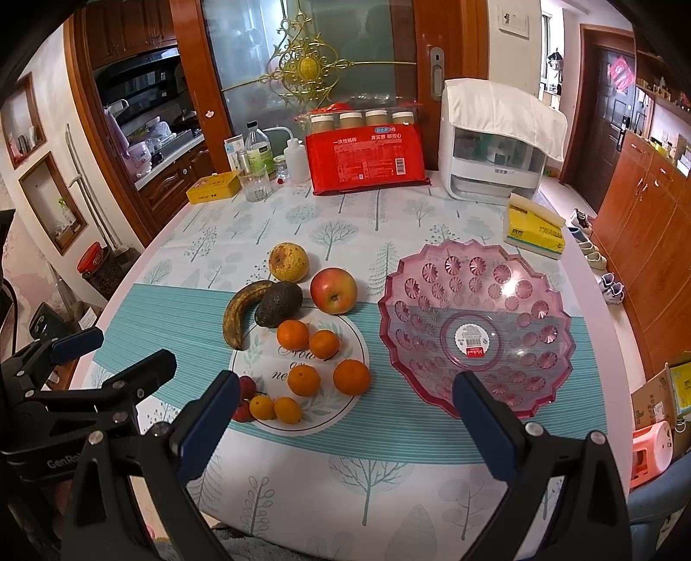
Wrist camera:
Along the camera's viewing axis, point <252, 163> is 677 millimetres out.
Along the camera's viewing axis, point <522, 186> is 481 millimetres out.
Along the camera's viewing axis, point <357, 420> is 299 millimetres out.
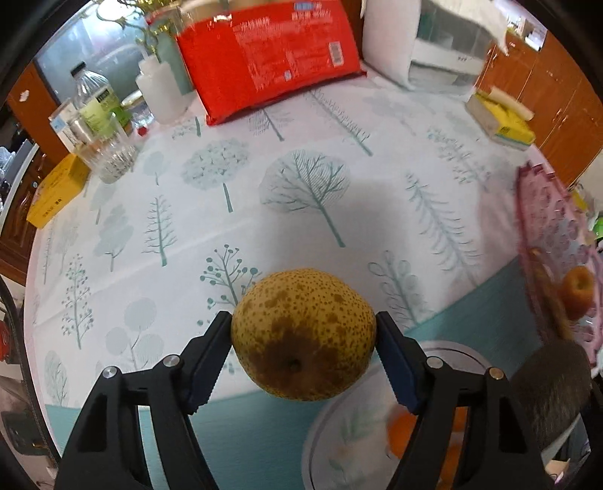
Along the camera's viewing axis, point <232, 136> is 267 millimetres out.
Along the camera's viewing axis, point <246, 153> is 250 millimetres out.
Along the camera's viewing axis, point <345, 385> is 92 millimetres out.
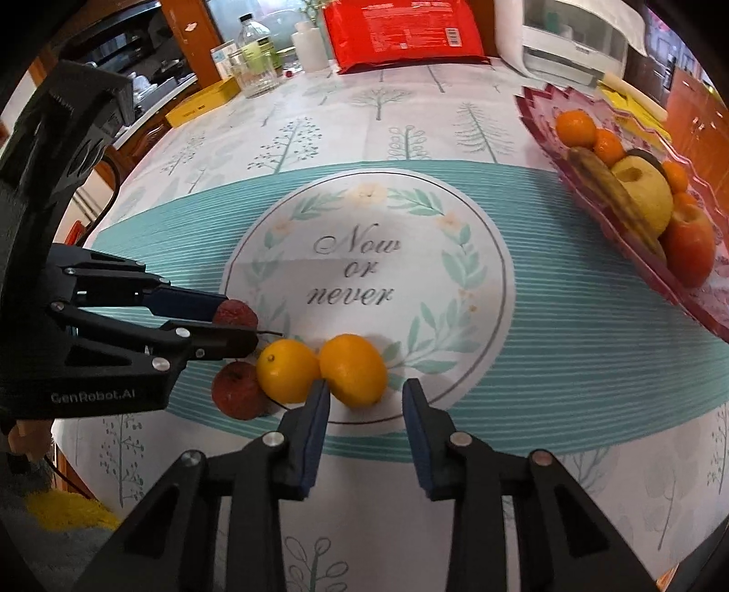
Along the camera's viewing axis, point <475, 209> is 182 millimetres out.
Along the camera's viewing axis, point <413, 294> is 162 millimetres out.
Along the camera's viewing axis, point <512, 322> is 144 millimetres out.
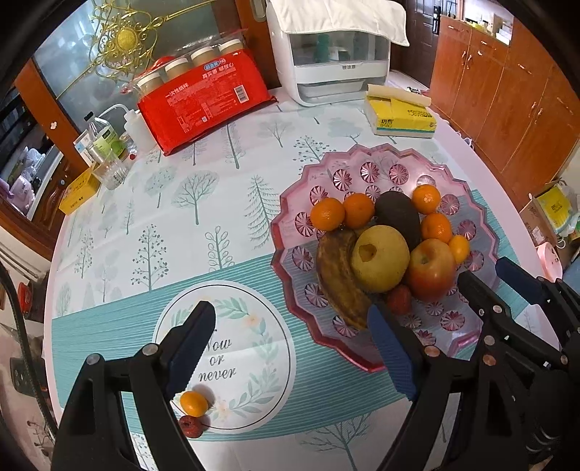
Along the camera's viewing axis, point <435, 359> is 64 millimetres out.
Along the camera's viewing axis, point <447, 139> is 358 millimetres out.
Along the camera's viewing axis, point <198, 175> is 387 millimetres out.
